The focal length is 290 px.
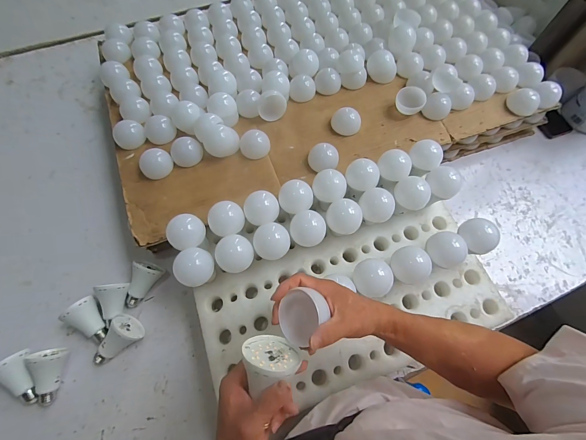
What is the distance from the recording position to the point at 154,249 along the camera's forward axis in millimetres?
615

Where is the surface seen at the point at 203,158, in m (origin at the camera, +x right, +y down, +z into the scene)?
(-0.198, -0.134, 0.633)

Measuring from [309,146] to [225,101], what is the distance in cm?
21.3

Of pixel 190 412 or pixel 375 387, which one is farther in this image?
pixel 190 412

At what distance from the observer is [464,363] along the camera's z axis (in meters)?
0.35

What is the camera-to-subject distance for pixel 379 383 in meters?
0.42

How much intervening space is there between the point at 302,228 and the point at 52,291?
546 millimetres

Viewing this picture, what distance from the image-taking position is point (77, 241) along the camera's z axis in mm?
651

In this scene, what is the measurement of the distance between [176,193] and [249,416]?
0.46 m

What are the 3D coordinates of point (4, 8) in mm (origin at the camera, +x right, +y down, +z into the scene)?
(-1011, -741, 1009)

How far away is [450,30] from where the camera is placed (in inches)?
30.20

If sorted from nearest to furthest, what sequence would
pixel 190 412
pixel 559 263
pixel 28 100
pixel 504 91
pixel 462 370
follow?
pixel 462 370
pixel 190 412
pixel 559 263
pixel 504 91
pixel 28 100

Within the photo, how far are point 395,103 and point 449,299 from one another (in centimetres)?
44.9

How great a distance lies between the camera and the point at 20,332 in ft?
1.87

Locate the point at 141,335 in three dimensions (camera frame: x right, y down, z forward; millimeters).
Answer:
(-298, 227, 568)

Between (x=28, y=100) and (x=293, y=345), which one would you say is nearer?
(x=293, y=345)

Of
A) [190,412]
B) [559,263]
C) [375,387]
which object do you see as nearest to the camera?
[375,387]

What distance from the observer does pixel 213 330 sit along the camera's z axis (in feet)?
1.72

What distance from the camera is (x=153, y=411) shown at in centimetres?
53.1

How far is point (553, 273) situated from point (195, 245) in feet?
2.53

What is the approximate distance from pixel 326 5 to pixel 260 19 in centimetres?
19.1

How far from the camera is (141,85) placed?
2.262 ft

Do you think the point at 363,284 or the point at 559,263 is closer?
the point at 363,284
